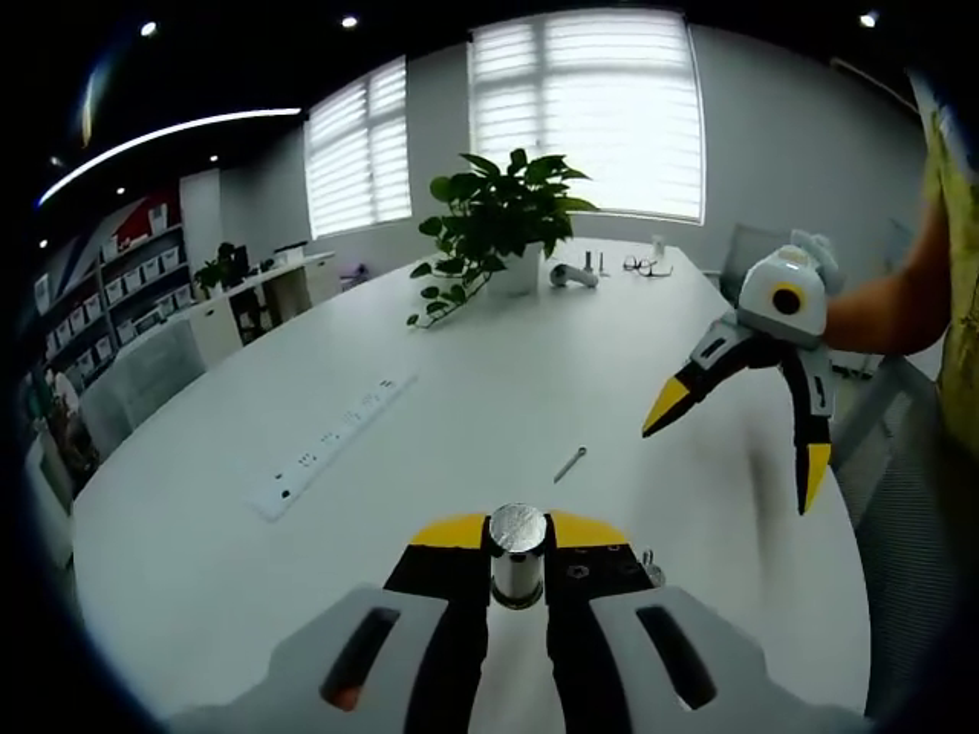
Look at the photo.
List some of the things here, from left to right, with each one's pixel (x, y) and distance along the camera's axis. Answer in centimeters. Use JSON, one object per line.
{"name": "white power strip", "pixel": [279, 491], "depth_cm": 26.5}
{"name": "green potted plant", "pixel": [497, 224], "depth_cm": 63.0}
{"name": "black eyeglasses", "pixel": [644, 266], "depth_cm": 103.7}
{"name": "gray office chair", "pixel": [750, 245], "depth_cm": 133.5}

